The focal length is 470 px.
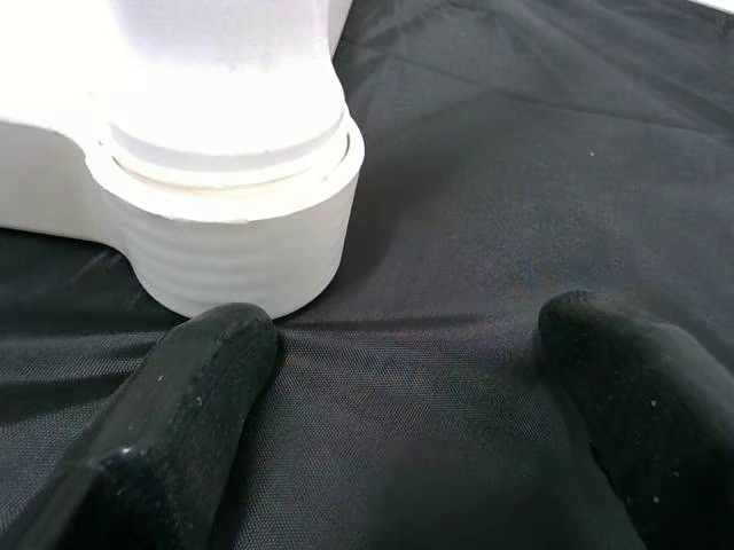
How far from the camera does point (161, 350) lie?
0.232 ft

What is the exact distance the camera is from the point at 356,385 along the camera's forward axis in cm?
9.9

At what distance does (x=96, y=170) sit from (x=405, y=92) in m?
0.14

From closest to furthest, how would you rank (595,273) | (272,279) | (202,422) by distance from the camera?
(202,422) < (272,279) < (595,273)

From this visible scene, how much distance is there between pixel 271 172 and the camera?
78 mm

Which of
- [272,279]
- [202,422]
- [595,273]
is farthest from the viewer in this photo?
[595,273]

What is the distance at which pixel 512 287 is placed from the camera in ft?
0.40

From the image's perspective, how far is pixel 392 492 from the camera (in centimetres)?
8.6

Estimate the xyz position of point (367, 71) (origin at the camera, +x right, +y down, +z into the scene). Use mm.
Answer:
(0, -87, 203)

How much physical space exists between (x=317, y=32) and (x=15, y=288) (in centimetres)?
9.1

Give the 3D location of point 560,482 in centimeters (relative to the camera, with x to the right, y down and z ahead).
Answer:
(3.8, 4.1, 9.0)

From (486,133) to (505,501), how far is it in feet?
0.43

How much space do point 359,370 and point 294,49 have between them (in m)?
0.06

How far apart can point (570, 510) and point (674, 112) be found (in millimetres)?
203

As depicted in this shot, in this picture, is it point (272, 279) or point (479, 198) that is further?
point (479, 198)

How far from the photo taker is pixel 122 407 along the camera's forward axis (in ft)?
0.20

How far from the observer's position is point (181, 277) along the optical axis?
0.287 feet

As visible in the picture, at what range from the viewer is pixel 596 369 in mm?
79

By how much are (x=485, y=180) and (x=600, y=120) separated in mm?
83

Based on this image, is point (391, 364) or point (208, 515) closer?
point (208, 515)

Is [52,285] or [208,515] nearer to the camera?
[208,515]

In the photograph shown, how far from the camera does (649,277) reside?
0.13 metres

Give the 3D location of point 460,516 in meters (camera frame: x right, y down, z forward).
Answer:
(0.017, 0.045, 0.084)
